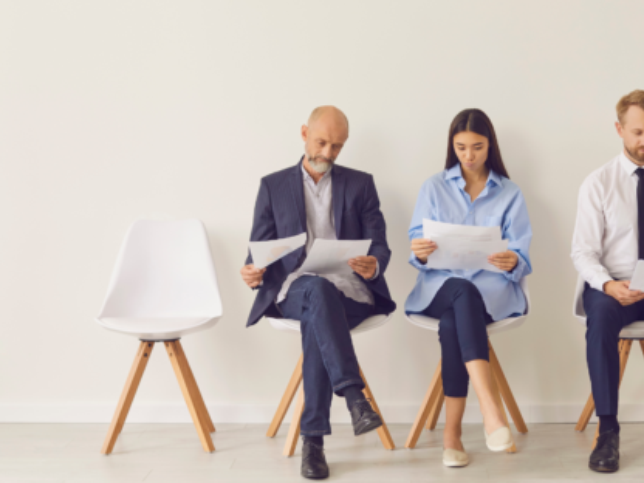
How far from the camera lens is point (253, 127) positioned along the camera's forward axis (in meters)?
2.82

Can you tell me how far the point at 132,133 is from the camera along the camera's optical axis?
9.40ft

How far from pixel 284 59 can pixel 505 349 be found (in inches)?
61.9

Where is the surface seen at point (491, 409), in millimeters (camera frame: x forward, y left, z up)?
(2032, -537, -532)

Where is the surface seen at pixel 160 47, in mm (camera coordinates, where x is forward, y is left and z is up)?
(2838, 707, 851)

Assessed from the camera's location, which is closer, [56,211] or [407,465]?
[407,465]

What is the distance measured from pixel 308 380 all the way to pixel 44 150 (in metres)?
1.66

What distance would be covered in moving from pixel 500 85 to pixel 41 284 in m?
2.19

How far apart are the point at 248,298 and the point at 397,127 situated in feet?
3.22

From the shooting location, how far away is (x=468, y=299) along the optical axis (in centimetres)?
216

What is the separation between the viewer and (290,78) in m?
2.79

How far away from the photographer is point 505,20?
8.88 feet

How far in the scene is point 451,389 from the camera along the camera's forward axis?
2.19 meters

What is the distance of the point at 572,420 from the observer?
270cm

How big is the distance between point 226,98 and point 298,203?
26.8 inches

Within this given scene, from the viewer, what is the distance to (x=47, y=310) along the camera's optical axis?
2.91m

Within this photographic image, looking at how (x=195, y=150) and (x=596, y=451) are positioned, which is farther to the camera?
(x=195, y=150)

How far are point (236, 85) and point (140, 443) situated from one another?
5.01ft

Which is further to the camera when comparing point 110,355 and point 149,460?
point 110,355

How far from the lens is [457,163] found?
8.37ft

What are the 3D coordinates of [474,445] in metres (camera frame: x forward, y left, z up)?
(2.40, -0.57, -0.76)
